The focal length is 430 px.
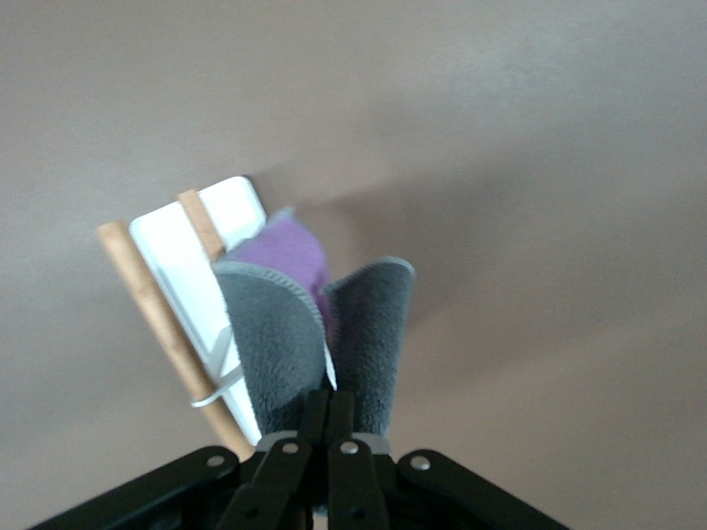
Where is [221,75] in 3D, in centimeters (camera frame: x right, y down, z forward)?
(-11.0, -15.7, 34.4)

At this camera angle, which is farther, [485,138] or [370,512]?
[485,138]

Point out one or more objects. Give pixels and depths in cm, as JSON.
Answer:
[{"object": "rack", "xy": [182, 260], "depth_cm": 36.8}, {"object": "grey towel", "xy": [370, 331], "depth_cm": 17.4}]

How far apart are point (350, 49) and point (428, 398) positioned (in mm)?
333

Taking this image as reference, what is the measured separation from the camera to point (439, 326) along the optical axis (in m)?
0.419

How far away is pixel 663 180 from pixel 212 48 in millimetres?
431

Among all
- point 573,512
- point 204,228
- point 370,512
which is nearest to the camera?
point 370,512

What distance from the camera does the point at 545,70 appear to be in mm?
376

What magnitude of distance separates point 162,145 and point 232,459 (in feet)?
1.018

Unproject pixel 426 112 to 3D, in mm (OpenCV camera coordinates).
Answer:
(61, -137, 371)

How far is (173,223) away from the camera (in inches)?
14.18

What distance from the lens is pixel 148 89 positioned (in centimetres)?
34.0

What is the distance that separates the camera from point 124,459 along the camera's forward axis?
0.408 meters

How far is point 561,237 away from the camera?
0.415 metres

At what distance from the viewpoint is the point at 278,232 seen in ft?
0.829

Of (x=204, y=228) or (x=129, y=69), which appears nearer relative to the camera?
(x=204, y=228)

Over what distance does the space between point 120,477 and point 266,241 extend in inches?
13.72

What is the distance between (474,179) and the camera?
390 mm
